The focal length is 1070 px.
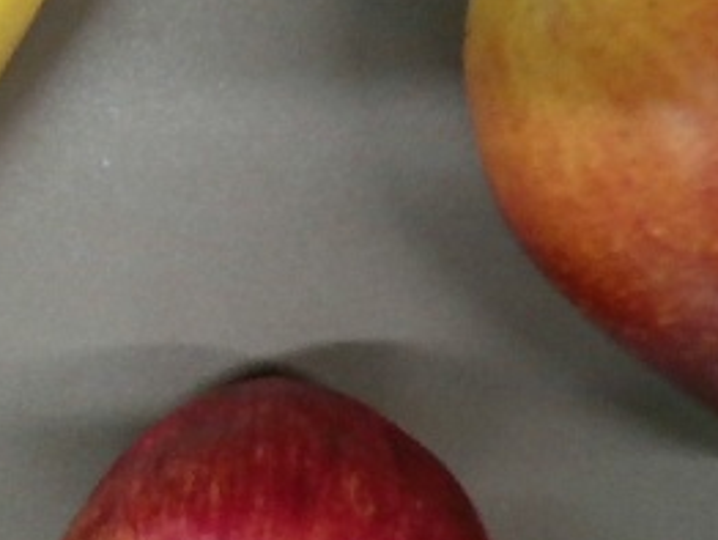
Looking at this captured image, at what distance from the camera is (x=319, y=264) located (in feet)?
0.624

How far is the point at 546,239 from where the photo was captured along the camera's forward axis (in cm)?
15.2

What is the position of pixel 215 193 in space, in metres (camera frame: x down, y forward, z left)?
(-0.013, 0.187, 0.025)

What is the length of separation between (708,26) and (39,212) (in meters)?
0.116

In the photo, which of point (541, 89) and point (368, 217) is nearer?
point (541, 89)

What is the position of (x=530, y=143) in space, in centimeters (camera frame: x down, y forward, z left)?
(-1.7, 14.6, -2.4)

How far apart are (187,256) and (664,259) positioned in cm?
8.7

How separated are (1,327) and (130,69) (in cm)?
5.3

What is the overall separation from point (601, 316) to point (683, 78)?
0.039m

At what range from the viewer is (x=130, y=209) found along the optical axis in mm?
188

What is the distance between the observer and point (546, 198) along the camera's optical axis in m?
0.148

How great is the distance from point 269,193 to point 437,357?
43 millimetres

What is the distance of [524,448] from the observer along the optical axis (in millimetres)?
199

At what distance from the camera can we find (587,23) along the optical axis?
0.136 metres

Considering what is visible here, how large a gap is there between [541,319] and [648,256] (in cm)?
5.4

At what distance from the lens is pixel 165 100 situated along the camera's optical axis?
0.600 ft

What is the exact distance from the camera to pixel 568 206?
0.476 ft

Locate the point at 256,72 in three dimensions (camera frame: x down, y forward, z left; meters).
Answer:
(-0.034, 0.182, 0.018)

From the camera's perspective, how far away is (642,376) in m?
0.196
